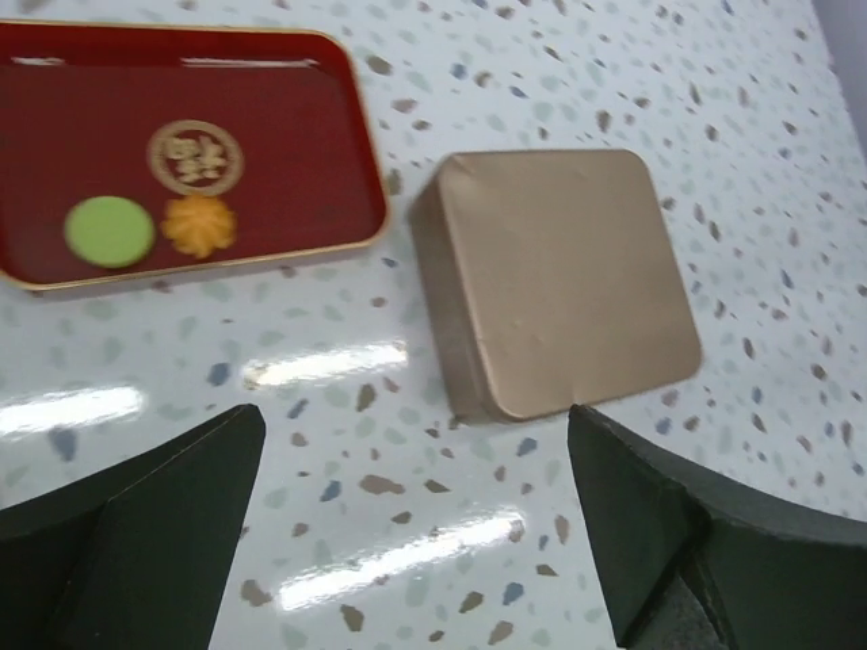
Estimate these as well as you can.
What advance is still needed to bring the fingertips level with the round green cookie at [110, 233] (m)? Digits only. 0.173
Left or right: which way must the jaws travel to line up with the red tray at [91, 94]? left
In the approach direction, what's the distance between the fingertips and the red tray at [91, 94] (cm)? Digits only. 25.8
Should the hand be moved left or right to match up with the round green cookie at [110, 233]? left
